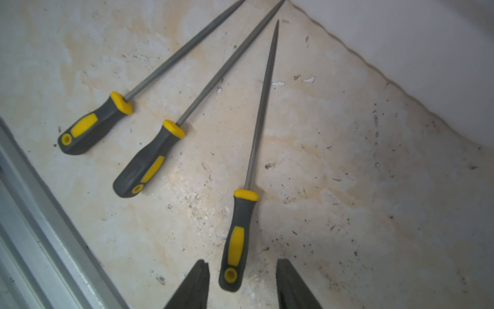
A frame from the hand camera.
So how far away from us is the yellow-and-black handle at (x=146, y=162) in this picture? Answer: 4.6 in.
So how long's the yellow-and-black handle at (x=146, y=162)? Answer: 2.3 in.
